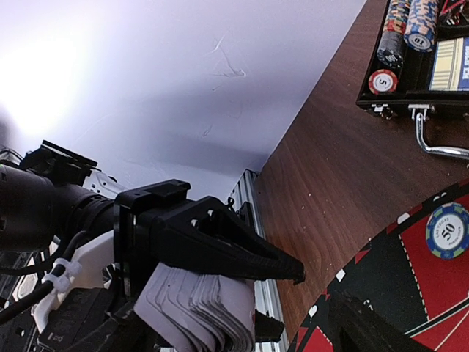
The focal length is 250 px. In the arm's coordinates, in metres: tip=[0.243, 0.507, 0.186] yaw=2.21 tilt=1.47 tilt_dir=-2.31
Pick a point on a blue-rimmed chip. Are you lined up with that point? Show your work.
Blue-rimmed chip: pixel (448, 223)
Spot straight below the gripper: (420, 321)
Offset right in the image ≈ 0.065 m
Offset up in the image ≈ 0.045 m
Image right, in the arm's axes = (cos(yaw), sin(yaw)) = (cos(2.21), sin(2.21)) = (-0.597, 0.803)
Image up, in the arm's axes = (-sin(yaw), cos(yaw)) = (-0.803, -0.597)
Move = offset right × image right + offset up × image up = 0.065 × (-0.597, 0.803) + 0.045 × (-0.803, -0.597) = (-0.075, 0.025) m
Target = tip + move = (0.243, 0.507) + (-0.075, 0.025) = (0.168, 0.532) m
Length of the move = √((-0.075)² + 0.025²) = 0.079 m
Lined up (within 0.02 m)? 0.079 ≥ 0.02, so no
